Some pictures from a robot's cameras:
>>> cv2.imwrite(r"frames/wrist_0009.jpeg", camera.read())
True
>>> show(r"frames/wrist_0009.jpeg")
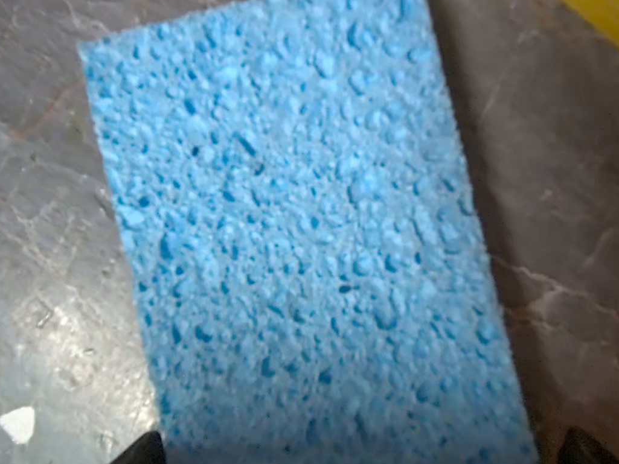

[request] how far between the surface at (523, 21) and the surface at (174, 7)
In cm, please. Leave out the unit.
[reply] 9
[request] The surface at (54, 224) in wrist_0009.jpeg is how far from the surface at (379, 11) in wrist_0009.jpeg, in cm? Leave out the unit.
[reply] 9
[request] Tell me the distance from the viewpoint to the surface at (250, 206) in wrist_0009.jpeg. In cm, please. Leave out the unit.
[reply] 9
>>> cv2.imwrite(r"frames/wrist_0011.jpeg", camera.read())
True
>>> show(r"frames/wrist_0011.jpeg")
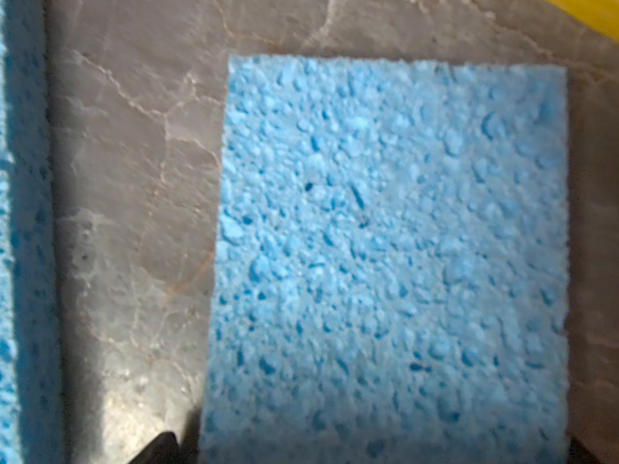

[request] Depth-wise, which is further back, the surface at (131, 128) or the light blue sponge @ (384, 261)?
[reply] surface at (131, 128)
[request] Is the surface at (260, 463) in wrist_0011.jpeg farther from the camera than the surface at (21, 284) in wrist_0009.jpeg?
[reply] no
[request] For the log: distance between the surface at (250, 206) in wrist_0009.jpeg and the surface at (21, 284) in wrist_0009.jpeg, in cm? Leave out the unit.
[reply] 6
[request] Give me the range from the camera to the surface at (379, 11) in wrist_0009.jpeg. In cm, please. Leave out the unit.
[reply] 9
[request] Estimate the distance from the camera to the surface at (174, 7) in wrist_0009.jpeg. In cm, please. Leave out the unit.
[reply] 11
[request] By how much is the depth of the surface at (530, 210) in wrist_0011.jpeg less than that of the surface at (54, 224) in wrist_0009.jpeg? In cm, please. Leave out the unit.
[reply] 3
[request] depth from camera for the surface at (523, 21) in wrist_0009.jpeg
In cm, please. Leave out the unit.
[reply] 10
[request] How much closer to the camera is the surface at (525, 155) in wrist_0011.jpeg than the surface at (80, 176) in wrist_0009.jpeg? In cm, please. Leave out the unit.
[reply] 3
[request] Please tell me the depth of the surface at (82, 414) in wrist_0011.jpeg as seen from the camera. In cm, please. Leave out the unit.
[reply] 11
